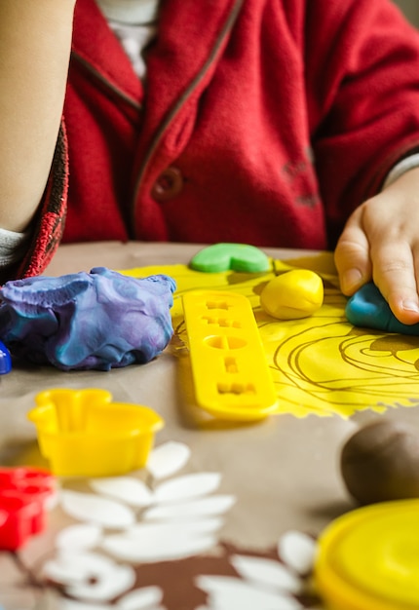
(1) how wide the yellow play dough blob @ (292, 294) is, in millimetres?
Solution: Something like 35 mm.
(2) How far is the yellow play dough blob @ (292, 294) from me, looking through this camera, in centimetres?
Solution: Approximately 60.7 cm.
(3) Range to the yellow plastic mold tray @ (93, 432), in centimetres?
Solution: About 45.8 cm.
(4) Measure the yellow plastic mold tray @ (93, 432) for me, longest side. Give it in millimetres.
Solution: Roughly 51 mm at its longest.
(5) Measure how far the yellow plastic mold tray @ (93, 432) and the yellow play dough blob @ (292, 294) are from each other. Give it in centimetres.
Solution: That's roughly 18.4 cm.
